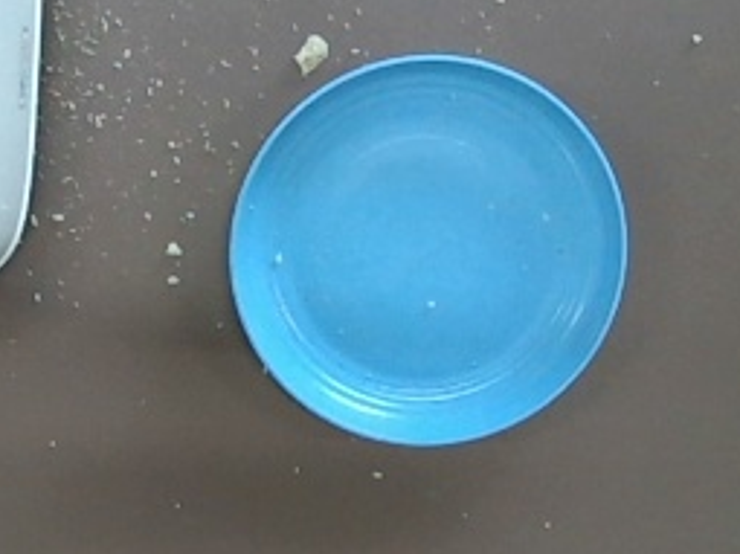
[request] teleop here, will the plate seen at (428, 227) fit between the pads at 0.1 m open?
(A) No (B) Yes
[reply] A
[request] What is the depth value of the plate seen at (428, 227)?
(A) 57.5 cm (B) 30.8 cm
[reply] A
